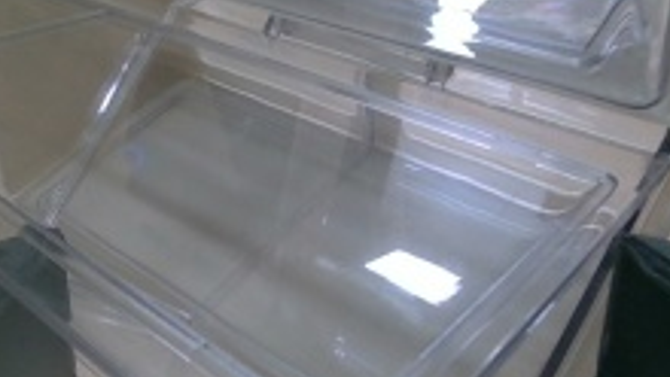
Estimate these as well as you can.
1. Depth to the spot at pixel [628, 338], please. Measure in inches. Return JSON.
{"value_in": 3.6}
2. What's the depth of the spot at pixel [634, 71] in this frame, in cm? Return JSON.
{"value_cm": 10.5}
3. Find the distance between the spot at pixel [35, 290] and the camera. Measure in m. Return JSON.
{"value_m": 0.078}
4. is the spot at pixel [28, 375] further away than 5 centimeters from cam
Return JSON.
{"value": true}
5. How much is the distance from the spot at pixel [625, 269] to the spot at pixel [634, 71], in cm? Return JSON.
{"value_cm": 3.2}
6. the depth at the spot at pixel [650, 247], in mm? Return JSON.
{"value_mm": 91}
